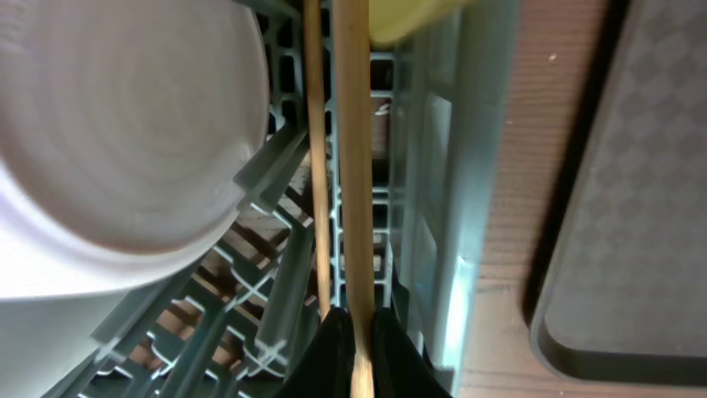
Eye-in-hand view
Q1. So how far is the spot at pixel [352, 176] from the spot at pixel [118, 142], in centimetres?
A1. I get 4.9 cm.

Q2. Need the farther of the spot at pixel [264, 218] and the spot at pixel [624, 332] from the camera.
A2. It would be the spot at pixel [624, 332].

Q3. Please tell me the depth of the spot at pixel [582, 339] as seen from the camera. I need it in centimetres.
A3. The spot at pixel [582, 339] sits about 23.0 cm away.

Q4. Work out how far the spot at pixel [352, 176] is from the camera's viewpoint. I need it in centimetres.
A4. 8.5 cm from the camera.

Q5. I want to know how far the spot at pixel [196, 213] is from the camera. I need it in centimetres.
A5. The camera is 9.5 cm from the spot at pixel [196, 213].

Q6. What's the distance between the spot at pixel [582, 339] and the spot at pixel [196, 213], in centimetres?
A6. Roughly 24.8 cm in a straight line.

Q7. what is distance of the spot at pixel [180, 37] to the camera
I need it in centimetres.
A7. The spot at pixel [180, 37] sits about 8.1 cm away.

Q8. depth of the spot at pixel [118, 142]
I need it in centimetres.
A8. About 7.1 cm from the camera.

